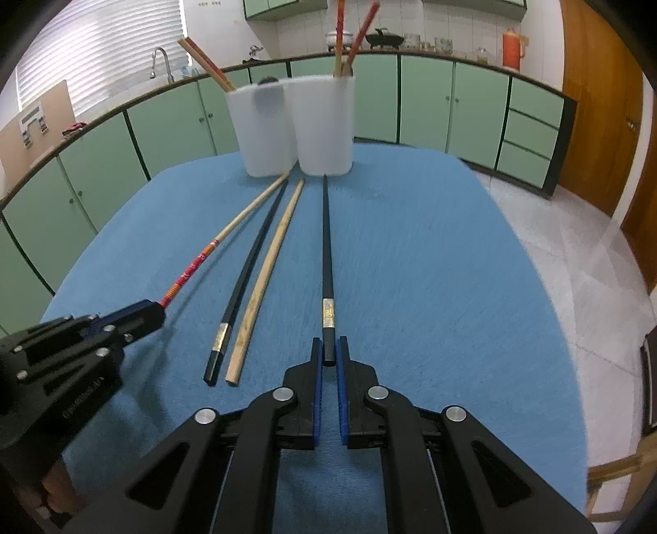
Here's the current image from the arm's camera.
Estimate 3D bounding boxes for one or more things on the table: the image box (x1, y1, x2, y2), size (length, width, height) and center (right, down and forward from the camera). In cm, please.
1. black chopstick: [322, 175, 335, 366]; [16.6, 0.7, 1.6]; [0.0, -0.6, 18.2] cm

